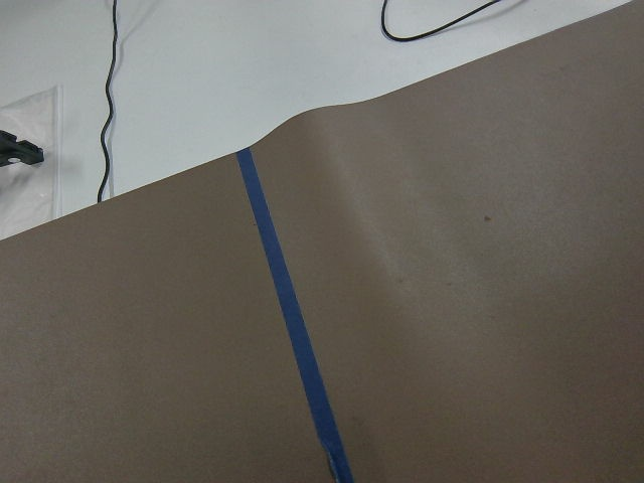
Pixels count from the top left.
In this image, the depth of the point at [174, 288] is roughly 282 mm.
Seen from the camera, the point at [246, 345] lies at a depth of 256 mm.
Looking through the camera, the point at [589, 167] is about 266 mm away.
